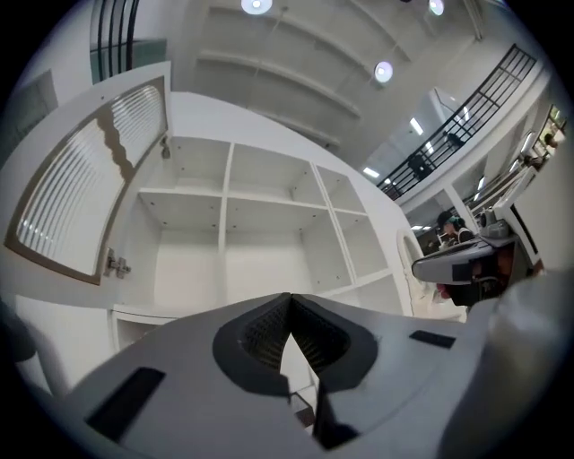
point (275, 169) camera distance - 69.4 cm
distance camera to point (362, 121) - 344.4 cm
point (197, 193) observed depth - 33.9 cm
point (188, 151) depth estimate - 48.3 cm
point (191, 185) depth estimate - 59.6 cm
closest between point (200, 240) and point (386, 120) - point (200, 240)
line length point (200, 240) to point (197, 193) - 24.7 cm
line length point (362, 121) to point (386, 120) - 77.9 cm
